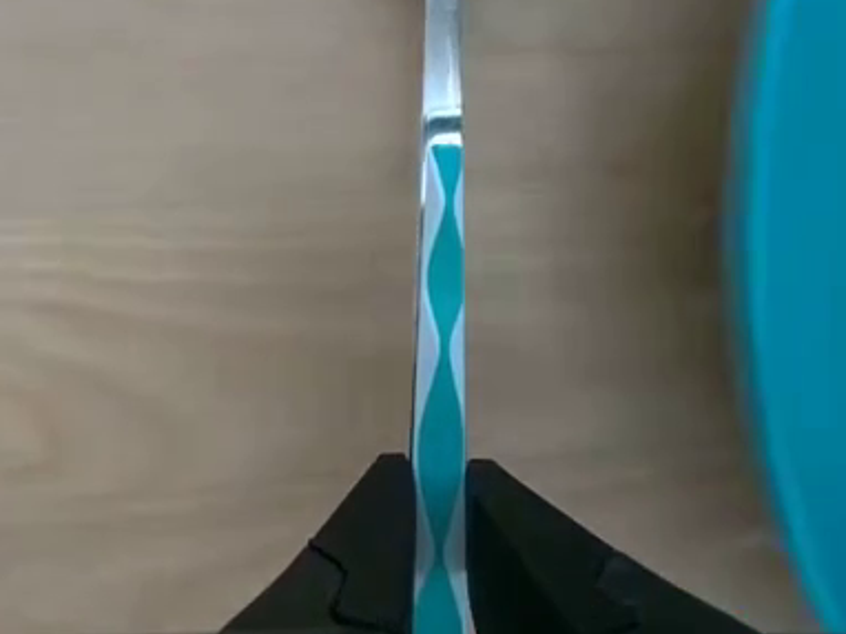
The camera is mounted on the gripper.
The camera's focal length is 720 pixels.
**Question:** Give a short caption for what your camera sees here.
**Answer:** Gripper at a patterned utensil handle

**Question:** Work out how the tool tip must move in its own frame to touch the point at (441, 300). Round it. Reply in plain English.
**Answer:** Roughly 0.00 m left, 0.03 m up and 0.01 m forward.

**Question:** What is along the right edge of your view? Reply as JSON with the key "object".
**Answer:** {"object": "a blue item with a curved edge, only partly in view"}

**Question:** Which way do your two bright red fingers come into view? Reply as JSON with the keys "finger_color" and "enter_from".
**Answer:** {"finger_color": "black, not red", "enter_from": "bottom of the image"}

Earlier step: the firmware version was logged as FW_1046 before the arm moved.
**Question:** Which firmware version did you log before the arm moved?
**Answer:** The firmware version I logged was FW_1046.

